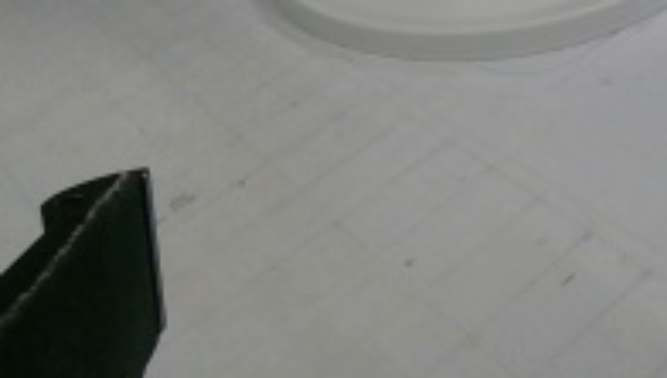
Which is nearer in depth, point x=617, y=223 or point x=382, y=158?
Point x=617, y=223.
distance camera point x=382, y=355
Roughly 19.2 centimeters.
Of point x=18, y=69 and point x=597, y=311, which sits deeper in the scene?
Point x=18, y=69.
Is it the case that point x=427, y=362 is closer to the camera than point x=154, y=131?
Yes.
